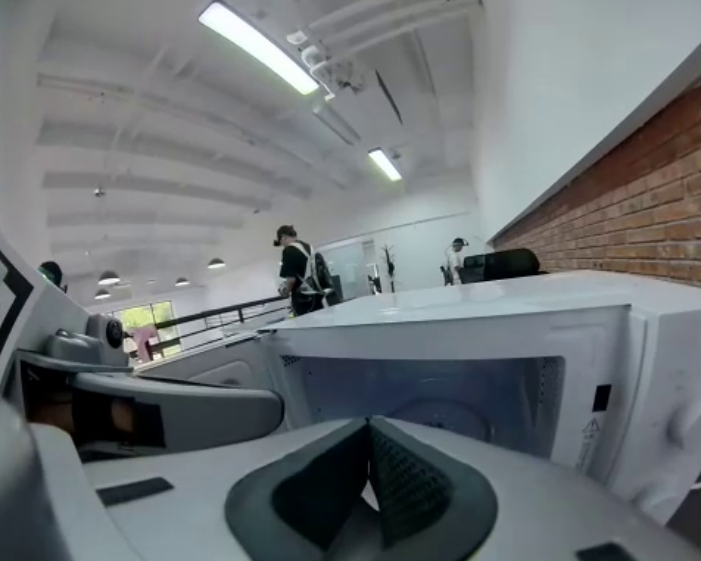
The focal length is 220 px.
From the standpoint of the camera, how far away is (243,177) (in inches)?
150.96

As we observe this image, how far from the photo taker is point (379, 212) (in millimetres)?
4979

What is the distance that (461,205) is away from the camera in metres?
4.163

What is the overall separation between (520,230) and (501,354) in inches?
104.10

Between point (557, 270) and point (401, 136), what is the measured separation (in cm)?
270.7

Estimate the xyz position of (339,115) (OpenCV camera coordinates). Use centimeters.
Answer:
(-14.7, -181.5, 220.4)

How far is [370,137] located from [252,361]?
10.889ft

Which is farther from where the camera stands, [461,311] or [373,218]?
[373,218]

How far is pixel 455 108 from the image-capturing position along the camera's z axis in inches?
95.15

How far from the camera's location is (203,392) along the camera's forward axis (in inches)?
3.37

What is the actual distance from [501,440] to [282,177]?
5121mm

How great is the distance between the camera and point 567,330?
0.104 metres

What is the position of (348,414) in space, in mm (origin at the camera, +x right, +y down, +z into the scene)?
(-7, 233, 346)

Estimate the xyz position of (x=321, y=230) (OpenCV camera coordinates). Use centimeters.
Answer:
(-72.4, -126.1, 558.8)

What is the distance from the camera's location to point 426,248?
4.556 meters

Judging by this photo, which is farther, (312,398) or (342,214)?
(342,214)

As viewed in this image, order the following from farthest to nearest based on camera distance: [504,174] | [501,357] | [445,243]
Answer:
1. [445,243]
2. [504,174]
3. [501,357]

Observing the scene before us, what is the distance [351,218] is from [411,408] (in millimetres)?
5226

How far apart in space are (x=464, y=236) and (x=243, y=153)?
14.222 feet

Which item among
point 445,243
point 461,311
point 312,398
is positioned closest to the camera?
point 461,311

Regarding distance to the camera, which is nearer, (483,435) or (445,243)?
(483,435)

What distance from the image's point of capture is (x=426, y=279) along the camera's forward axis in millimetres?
4567

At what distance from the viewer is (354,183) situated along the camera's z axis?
520.7 centimetres
